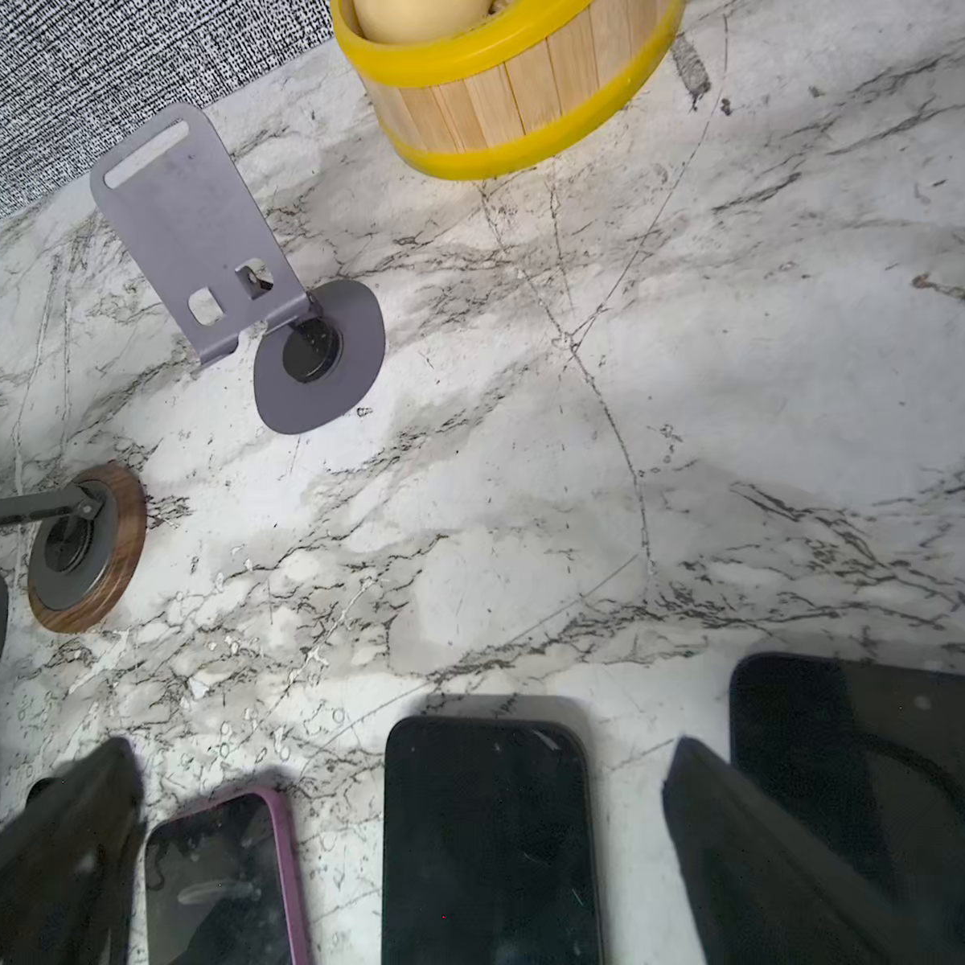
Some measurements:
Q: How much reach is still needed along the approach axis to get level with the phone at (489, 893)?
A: 3.6 cm
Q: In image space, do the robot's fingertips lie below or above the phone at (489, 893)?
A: above
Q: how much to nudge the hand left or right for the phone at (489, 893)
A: 2.5 cm to the right
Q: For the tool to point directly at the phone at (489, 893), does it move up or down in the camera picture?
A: down
